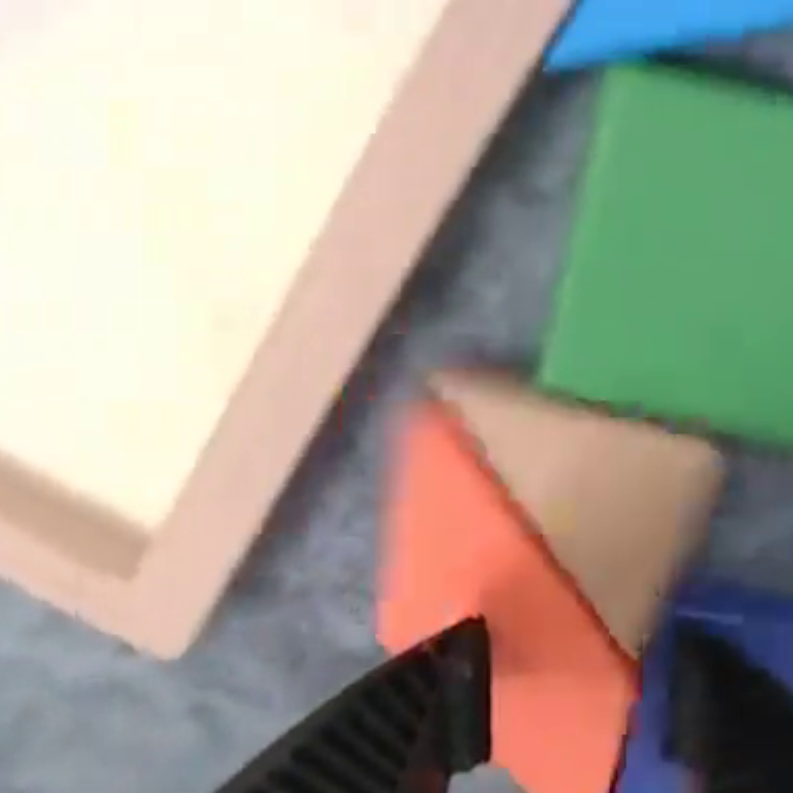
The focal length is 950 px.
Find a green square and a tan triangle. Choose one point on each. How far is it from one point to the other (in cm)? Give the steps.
Green square: at (754, 220), depth ≈ 9.6 cm
Tan triangle: at (618, 491), depth ≈ 11.4 cm
Difference in the image plane ≈ 3.0 cm
Depth difference = 11.4 - 9.6 = 1.8 cm
Straight-line distance = √(difference in the image plane² + depth difference²) = √(3.0² + 1.8²) = 3.5 cm
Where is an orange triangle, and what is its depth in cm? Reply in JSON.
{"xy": [462, 551], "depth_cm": 12.1}
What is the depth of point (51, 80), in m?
0.096
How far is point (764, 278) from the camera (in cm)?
9.9
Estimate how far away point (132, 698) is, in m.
0.141
